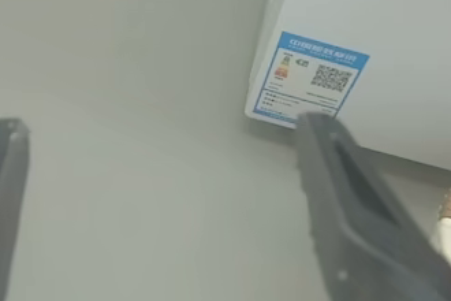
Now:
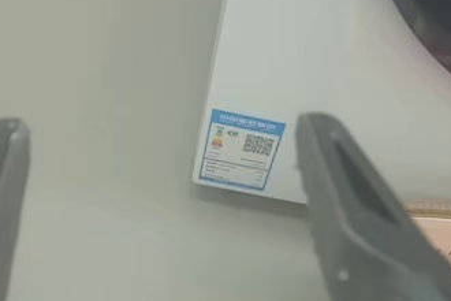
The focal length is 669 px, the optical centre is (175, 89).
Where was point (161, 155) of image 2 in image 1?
[209, 81]
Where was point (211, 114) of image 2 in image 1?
[278, 39]
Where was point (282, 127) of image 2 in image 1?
[363, 60]
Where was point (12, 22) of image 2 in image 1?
out of view
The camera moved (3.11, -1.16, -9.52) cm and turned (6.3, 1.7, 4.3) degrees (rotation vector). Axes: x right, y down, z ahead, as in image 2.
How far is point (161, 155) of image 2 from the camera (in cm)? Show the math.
Match in image 1: (209, 81)
Lens distortion: small
Without the rotation = (209, 81) rotated by (-6.3, -1.7, -4.3) degrees = (191, 153)
Disparity in x = 191 - 161 = 30 px
Pixels from centre = 191 - 175 = 16 px
Depth = (focal length * move right - pixels from centre * move ahead) / disparity = (669 * 3.11 - 16 * (-9.52)) / 30 = (2080.59 - (-152.32)) / 30 = 2232.91 / 30 = 74.4 cm
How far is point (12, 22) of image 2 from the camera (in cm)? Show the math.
Match in image 1: out of view, so can't triangulate
Depth by eye ~ 87.4 cm
